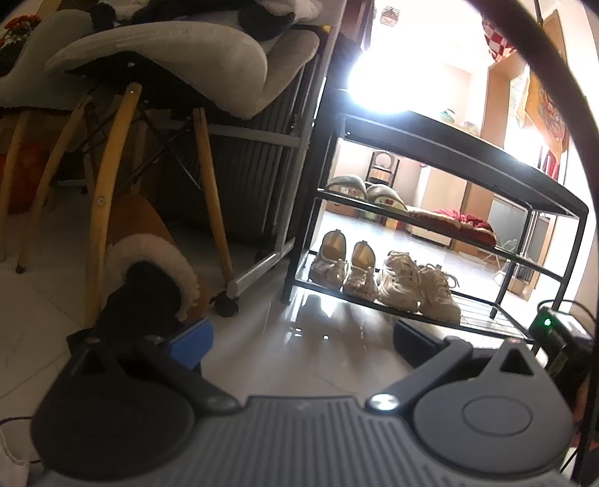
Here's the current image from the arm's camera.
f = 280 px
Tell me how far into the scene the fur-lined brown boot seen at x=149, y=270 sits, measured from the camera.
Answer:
0.37 meters.
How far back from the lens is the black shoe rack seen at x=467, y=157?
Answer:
0.51 meters.
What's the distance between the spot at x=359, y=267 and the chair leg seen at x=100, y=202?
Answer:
0.58 meters.
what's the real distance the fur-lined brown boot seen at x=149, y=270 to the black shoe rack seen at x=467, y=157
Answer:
0.66 meters.
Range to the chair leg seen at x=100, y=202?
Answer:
0.28 meters.
